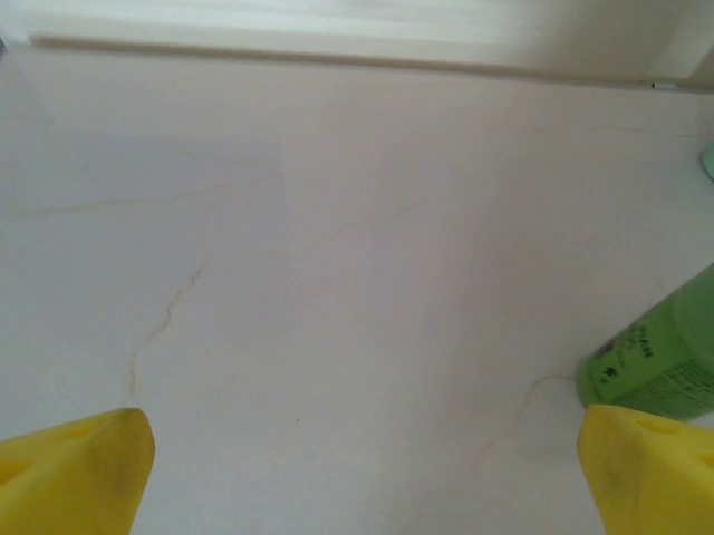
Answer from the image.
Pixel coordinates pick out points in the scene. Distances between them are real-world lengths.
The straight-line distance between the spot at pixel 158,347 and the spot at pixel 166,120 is 0.200m.
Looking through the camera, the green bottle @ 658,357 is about 0.185m away.
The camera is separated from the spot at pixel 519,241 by 0.304m.
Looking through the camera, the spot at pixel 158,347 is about 0.244m away.
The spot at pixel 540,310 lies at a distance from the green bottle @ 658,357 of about 0.090m.
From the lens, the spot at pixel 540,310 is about 0.273m away.
